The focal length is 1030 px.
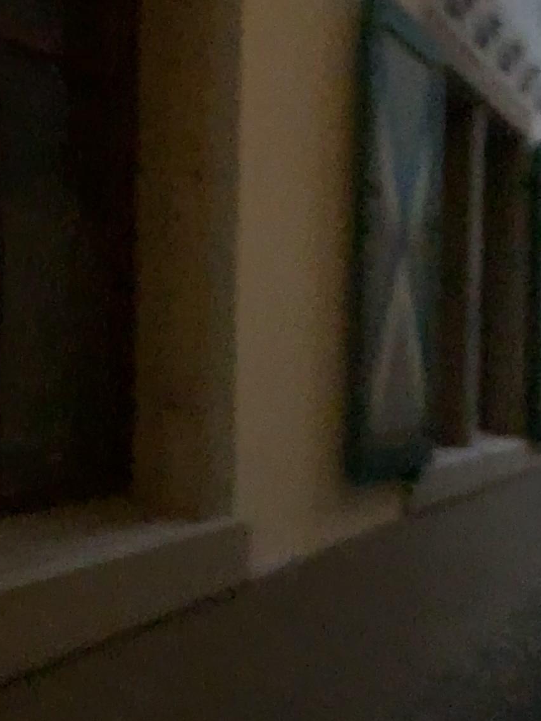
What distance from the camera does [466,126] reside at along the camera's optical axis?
4325 mm

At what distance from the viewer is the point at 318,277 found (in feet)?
9.66

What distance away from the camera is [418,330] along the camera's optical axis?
140 inches

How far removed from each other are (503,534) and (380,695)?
1.59 metres

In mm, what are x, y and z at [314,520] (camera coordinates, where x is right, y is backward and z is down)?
(126, -2953, 459)

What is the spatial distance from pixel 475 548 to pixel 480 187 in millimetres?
1573

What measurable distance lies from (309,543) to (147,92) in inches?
51.8

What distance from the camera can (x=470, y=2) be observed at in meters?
4.19

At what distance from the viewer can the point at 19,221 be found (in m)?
2.21

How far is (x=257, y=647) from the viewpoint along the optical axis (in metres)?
2.60

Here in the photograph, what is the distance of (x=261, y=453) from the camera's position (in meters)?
2.65

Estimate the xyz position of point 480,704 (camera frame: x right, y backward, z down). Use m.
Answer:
(0.76, -3.69, 1.24)

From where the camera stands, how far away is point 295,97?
279 centimetres

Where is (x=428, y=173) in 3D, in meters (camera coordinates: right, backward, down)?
(0.55, -3.57, -0.66)

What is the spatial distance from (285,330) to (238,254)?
1.07 ft

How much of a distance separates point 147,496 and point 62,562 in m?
0.52

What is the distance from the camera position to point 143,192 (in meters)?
2.45
